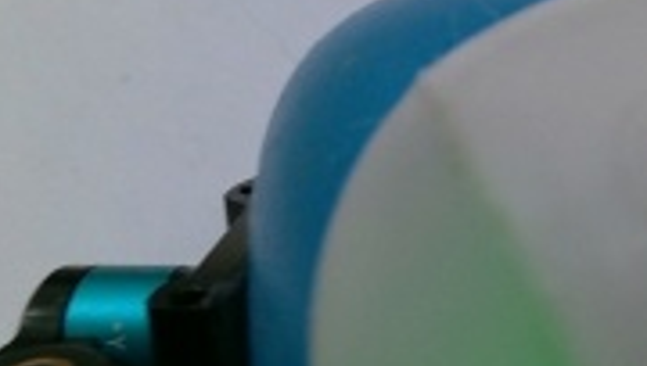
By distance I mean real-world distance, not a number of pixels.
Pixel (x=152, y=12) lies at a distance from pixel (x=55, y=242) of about 8.2 centimeters.
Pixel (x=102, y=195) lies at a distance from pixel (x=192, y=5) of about 7.0 centimeters.
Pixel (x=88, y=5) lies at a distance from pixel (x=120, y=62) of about 2.7 centimeters.
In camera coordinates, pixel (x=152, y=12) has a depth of 27.7 centimeters.
